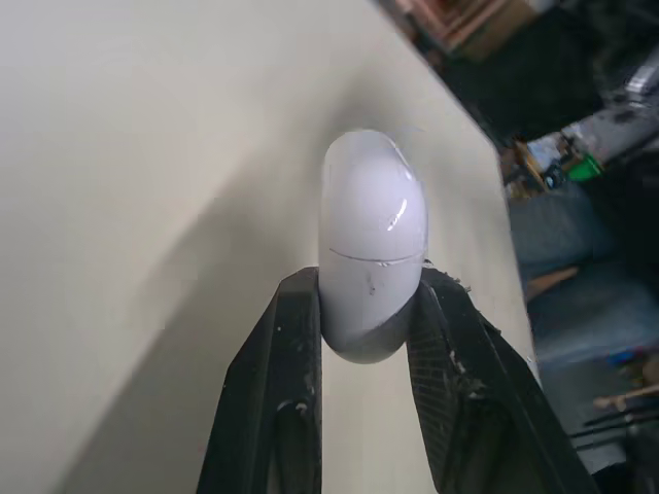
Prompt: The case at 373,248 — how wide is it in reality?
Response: about 1.9 cm

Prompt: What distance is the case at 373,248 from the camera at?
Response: about 6.9 cm

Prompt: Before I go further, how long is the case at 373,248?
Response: about 4.6 cm

